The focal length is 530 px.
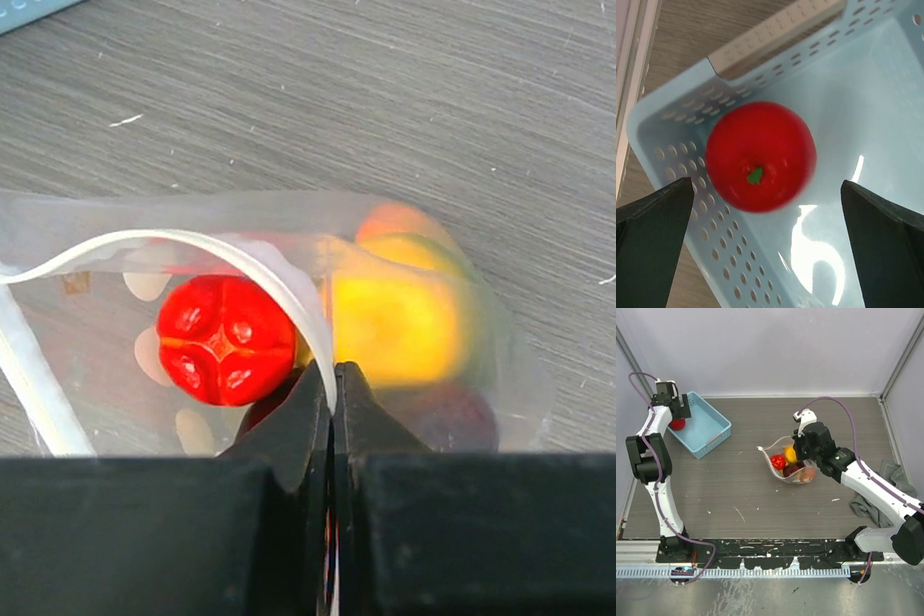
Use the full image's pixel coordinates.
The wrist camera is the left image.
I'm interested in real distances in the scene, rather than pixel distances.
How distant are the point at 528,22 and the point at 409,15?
0.08 m

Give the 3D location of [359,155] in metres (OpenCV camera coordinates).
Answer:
(0.035, -0.102, 0.355)

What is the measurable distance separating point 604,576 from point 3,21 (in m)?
0.48

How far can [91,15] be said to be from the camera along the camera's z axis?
0.39 meters

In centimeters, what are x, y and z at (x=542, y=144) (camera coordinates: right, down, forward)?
(15.5, -10.8, 34.0)

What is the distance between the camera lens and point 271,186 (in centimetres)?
35.9

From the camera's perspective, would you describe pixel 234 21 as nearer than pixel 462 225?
No

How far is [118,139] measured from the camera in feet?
1.24

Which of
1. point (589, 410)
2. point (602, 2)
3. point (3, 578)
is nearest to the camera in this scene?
point (3, 578)

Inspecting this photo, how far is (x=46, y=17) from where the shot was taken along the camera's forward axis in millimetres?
398

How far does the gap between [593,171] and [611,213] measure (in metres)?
0.03

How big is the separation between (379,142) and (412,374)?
0.604ft

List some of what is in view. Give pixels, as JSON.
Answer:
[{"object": "zip-top bag", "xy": [65, 270]}]

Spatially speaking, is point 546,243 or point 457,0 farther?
point 457,0

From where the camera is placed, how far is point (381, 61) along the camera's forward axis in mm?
361

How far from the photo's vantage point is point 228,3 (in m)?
0.38

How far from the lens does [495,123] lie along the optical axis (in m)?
0.35

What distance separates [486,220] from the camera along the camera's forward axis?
0.34 m
